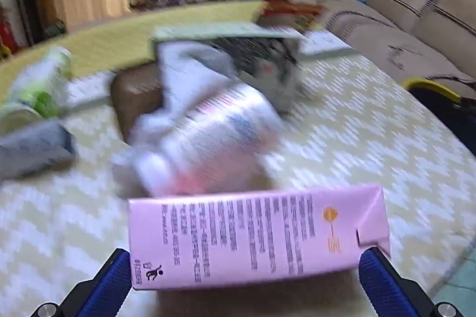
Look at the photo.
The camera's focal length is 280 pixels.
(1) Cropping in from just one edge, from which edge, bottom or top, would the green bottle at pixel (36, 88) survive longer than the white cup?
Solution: Bottom.
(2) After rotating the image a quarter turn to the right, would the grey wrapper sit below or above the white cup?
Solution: Above.
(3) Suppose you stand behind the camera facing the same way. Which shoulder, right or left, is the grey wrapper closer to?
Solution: Left.
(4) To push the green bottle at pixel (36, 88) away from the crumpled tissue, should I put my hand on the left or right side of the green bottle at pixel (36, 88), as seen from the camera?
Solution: Right.
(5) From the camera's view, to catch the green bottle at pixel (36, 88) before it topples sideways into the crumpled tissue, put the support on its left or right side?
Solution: Right.
